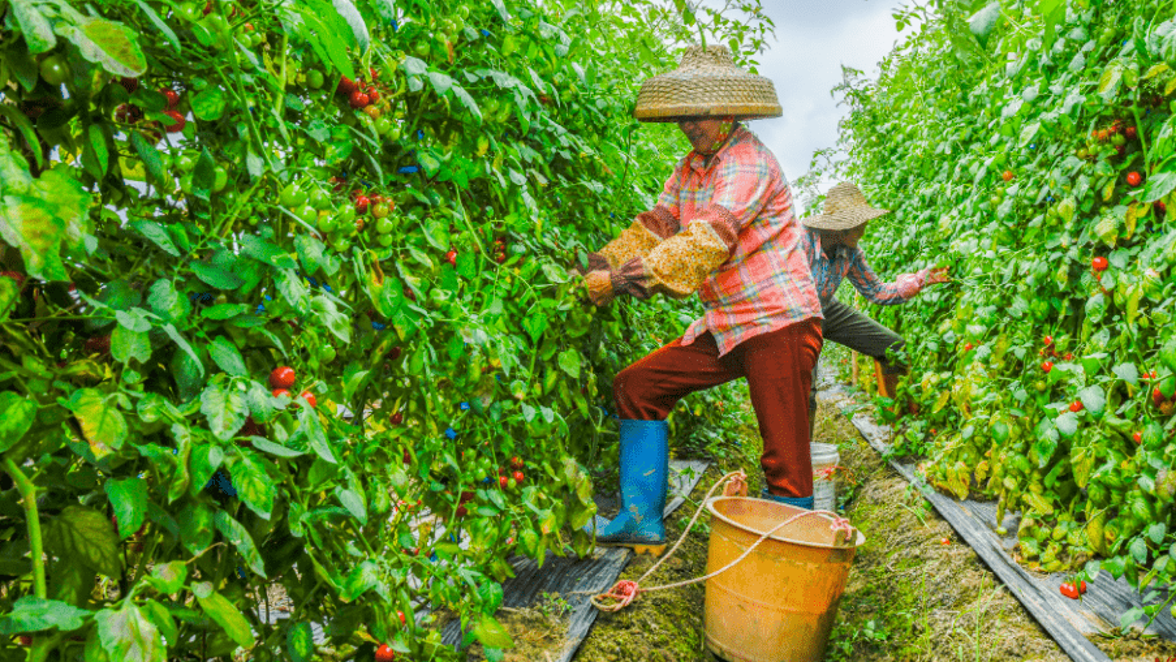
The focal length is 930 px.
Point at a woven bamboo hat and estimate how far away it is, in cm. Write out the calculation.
Location: (706, 89)
Edges: (637, 95), (774, 87)
Size in pixels = √((774 − 637)² + (95 − 87)²) = 137 px
Real size ≈ 39.5 cm
Depth = focal length × real size ÷ size in pixels = 930 × 39.5 ÷ 137 = 268.1 cm
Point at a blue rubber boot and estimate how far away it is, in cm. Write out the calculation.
Location: (640, 489)
Edges: (633, 547), (650, 420)
Size in pixels = √((650 − 633)² + (547 − 420)²) = 128 px
Real size ≈ 37.6 cm
Depth = focal length × real size ÷ size in pixels = 930 × 37.6 ÷ 128 = 273.2 cm
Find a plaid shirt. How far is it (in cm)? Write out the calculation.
Location: (761, 243)
Edges: (724, 143), (763, 332)
Size in pixels = √((763 − 724)² + (332 − 143)²) = 193 px
Real size ≈ 55.5 cm
Depth = focal length × real size ÷ size in pixels = 930 × 55.5 ÷ 193 = 267.4 cm
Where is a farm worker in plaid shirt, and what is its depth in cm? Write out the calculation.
Location: (729, 279)
Edges: (662, 545), (722, 47)
Size in pixels = √((722 − 662)² + (545 − 47)²) = 502 px
Real size ≈ 144.7 cm
Depth = focal length × real size ÷ size in pixels = 930 × 144.7 ÷ 502 = 268.1 cm
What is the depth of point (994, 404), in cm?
272.9
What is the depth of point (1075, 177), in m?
2.472
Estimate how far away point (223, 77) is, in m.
1.226
